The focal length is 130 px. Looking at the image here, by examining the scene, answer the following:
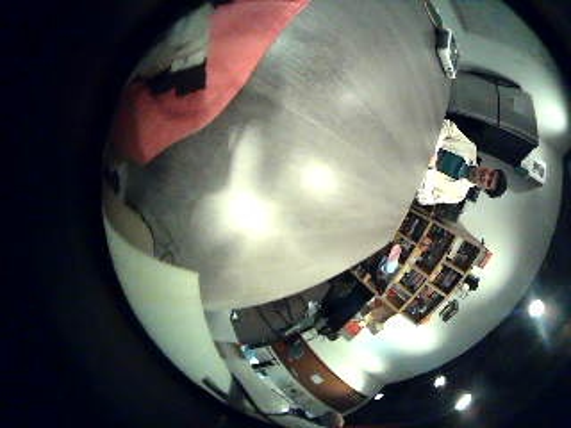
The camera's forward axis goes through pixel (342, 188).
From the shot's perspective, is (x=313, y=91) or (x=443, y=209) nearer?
(x=313, y=91)

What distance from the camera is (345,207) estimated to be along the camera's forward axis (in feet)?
0.70

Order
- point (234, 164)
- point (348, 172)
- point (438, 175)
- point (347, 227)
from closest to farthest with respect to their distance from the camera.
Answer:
point (234, 164) < point (348, 172) < point (347, 227) < point (438, 175)

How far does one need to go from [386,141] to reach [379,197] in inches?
4.49

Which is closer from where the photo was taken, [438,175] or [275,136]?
[275,136]

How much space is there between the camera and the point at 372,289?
72.53 inches

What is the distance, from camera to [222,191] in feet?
0.30

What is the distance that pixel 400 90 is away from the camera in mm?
189

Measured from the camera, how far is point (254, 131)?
0.307ft

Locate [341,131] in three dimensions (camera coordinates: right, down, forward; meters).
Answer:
(-0.001, -0.068, 0.151)

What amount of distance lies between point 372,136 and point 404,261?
2.16m

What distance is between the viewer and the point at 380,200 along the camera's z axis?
0.29 m

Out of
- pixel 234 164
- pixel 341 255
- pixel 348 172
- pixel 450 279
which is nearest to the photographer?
pixel 234 164

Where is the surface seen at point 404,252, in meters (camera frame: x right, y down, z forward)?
(0.985, 1.022, 1.901)

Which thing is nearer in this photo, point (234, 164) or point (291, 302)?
point (234, 164)

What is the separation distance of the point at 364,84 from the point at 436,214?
1992mm

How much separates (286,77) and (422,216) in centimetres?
216.9

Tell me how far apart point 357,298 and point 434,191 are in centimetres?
198.5

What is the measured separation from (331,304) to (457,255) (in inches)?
79.53

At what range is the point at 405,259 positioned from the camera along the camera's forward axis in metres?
1.78

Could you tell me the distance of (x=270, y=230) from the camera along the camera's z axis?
140 millimetres

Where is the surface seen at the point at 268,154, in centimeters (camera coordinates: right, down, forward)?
(-6.7, -3.1, 10.9)

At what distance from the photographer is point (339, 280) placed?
5.647 ft
